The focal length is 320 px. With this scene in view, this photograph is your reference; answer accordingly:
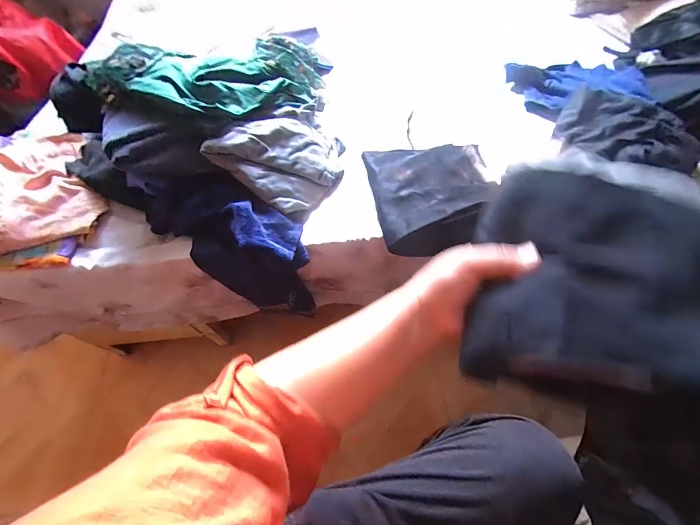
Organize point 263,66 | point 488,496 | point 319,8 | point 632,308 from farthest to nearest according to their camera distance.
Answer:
point 319,8 → point 263,66 → point 488,496 → point 632,308

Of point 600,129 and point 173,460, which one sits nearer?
point 173,460

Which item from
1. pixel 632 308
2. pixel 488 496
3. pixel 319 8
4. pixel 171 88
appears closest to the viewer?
pixel 632 308

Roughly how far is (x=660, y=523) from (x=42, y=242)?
123.6 centimetres

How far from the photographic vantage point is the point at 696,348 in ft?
0.809

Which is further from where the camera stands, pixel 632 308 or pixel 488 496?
pixel 488 496

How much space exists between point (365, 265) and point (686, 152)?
578 millimetres

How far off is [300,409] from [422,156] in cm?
50.4

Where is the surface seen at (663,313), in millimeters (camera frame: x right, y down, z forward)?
(249, 41, 257)

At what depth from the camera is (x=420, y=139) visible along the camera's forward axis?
0.713 metres

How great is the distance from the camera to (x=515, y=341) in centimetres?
27.9

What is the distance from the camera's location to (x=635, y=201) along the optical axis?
0.282 metres

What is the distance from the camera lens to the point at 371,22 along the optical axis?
1.066 metres

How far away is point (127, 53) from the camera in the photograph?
0.603m

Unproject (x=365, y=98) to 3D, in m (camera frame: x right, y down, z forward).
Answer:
(0.038, -0.400, 0.790)

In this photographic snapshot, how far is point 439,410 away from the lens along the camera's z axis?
2.862 feet

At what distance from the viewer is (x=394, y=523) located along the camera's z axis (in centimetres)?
36.5

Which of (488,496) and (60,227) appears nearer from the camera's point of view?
(488,496)

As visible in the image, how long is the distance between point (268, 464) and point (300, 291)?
0.396 m

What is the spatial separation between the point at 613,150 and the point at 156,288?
0.881 meters

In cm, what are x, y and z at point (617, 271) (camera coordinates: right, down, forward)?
(22.2, 0.8, 26.8)

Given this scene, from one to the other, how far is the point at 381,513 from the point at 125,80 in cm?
78.9

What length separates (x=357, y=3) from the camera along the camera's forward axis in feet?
3.983
